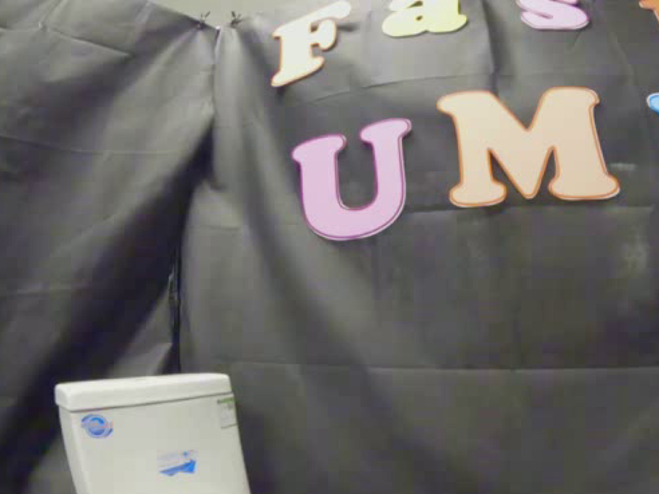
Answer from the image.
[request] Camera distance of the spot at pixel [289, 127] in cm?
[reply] 113.2 cm
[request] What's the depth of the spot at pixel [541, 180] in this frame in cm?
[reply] 79.6 cm
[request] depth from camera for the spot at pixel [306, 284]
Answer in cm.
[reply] 100.6 cm
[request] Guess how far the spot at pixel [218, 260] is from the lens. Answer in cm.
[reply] 110.5 cm
